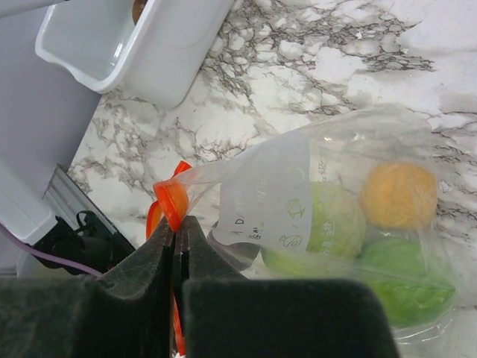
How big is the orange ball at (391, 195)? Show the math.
Actual size ≈ 6.9 cm
Endpoints: (361, 195), (437, 195)
Size in the image = 437 − 361 = 76 px
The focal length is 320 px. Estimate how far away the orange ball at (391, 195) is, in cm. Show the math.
Depth = focal length × actual size ÷ size in the image = 320 × 6.9 ÷ 76 = 29.1 cm
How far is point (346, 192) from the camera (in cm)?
28.0
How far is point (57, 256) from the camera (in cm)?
45.6
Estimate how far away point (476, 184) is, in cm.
27.6
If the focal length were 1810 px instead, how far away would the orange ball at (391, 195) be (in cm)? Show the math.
Depth = focal length × actual size ÷ size in the image = 1810 × 6.9 ÷ 76 = 164.3 cm
